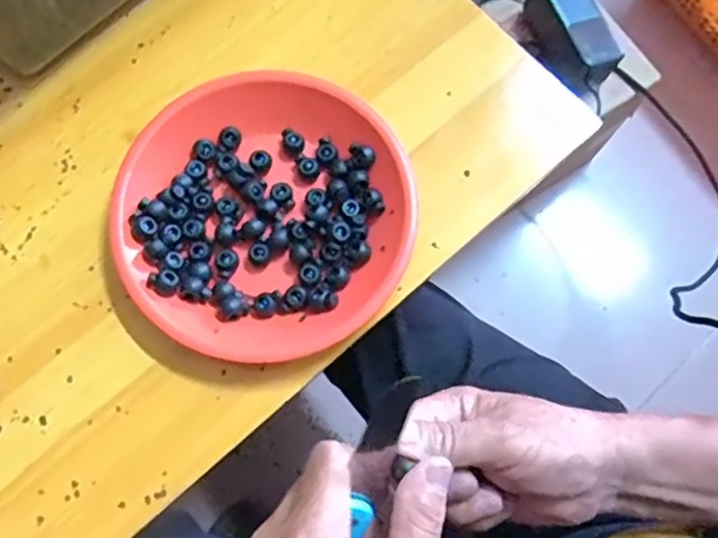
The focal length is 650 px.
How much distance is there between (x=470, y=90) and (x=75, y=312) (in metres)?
0.314

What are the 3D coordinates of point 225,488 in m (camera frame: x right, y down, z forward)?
(-0.175, 0.288, 0.850)

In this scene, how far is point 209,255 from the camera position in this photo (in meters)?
0.432

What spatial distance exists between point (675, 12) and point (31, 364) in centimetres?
102.1

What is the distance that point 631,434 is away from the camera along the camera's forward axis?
13.39 inches

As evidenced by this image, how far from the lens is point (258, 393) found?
418 mm

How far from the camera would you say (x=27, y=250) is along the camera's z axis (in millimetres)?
444

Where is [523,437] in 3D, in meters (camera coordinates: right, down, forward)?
(0.080, 0.082, 0.317)

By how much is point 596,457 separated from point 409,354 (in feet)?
0.692

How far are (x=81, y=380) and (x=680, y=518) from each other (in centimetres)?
36.5

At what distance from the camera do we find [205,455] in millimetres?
410

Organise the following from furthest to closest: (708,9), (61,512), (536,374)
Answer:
(708,9) > (536,374) > (61,512)

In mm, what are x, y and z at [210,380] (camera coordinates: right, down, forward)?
(-96, 72, 420)

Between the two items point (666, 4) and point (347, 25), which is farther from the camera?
point (666, 4)

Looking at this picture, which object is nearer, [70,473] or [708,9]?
[70,473]

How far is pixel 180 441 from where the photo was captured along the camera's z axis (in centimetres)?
41.2

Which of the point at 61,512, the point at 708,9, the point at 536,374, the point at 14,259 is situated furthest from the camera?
the point at 708,9

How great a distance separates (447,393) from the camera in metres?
0.355

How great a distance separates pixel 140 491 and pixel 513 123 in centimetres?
35.3

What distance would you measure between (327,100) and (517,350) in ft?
0.886

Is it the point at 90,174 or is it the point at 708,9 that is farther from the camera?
the point at 708,9

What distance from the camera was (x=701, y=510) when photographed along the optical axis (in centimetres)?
34.3

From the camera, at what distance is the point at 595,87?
73.2cm
